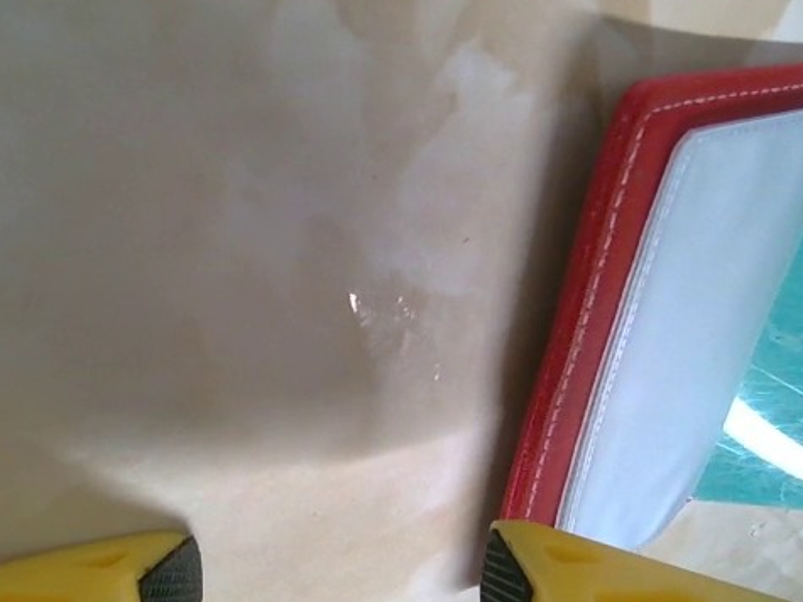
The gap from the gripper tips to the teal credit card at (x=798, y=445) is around 5 inches.
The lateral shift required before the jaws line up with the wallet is 2 inches to the right.
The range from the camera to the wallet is 4 inches.
